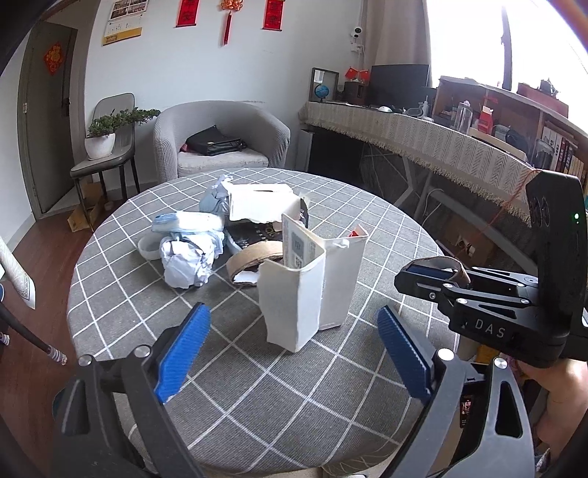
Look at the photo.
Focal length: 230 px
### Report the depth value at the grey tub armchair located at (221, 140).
1185 mm

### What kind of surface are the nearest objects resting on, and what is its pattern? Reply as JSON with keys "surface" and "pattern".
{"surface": "round table with a dark grey top", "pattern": "white crisscross lines"}

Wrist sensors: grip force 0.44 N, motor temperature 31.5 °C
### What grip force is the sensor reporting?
The grip force is 0.44 N.

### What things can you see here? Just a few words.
Open box, tape roll, crumpled plastic, chairs, potted plant, monitor, books

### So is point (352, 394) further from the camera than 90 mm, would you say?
yes

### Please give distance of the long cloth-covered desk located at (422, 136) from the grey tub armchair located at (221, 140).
1059 mm

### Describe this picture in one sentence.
A gripper with black and blue fingers reaches over a round table holding an open white box, a roll of tape and some crumpled plastic, in a room with chairs and a long desk.

